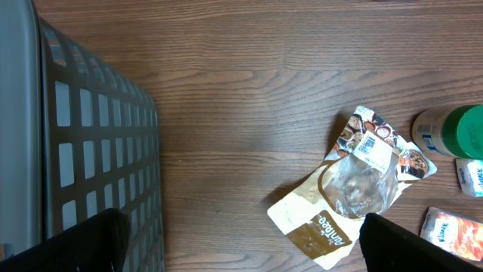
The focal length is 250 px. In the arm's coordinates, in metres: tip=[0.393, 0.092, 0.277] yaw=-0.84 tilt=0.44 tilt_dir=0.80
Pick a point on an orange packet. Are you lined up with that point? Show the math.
Orange packet: at (453, 230)
Where the gripper would land: (247, 156)
Offset right in the picture ≈ 0.289 m
Offset up in the picture ≈ -0.098 m
Picture right, in the arm's axes = (cos(yaw), sin(yaw)) = (cos(-0.84), sin(-0.84)) = (0.667, -0.745)
Picture up, in the arm's axes = (-sin(yaw), cos(yaw)) = (0.745, 0.667)
Move = offset right × picture right + offset up × picture up = 0.289 × (0.667, -0.745) + (-0.098) × (0.745, 0.667) = (0.120, -0.281) m
Target = tip + move = (0.393, 0.092) + (0.120, -0.281) = (0.513, -0.189) m
Distance to move = √(0.120² + (-0.281)²) = 0.306 m
Lined up (within 0.02 m)? 0.306 ≥ 0.02, so no
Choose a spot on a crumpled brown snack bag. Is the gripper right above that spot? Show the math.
Crumpled brown snack bag: at (355, 181)
Where the gripper would land: (247, 156)
Offset right in the picture ≈ 0.155 m
Offset up in the picture ≈ -0.033 m
Picture right, in the arm's axes = (cos(yaw), sin(yaw)) = (cos(-0.84), sin(-0.84)) = (0.667, -0.745)
Picture up, in the arm's axes = (-sin(yaw), cos(yaw)) = (0.745, 0.667)
Move = offset right × picture right + offset up × picture up = 0.155 × (0.667, -0.745) + (-0.033) × (0.745, 0.667) = (0.079, -0.137) m
Target = tip + move = (0.393, 0.092) + (0.079, -0.137) = (0.472, -0.045) m
Distance to move = √(0.079² + (-0.137)²) = 0.158 m
Lined up (within 0.02 m)? 0.158 ≥ 0.02, so no
